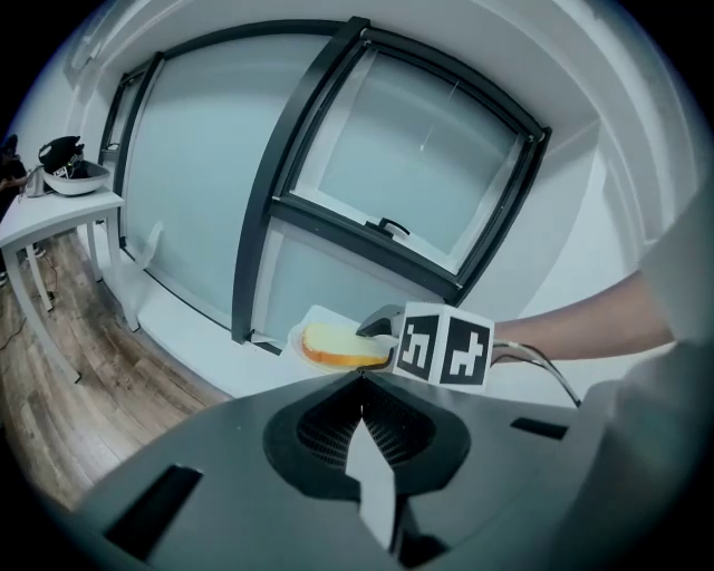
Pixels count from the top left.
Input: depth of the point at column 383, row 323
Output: ~271 mm.
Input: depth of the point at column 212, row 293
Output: ~833 mm.
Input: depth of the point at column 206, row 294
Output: ~842 mm.
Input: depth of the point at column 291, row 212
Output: ~573 mm.
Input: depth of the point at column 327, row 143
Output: ~516 mm.
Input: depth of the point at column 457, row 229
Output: ~617 mm.
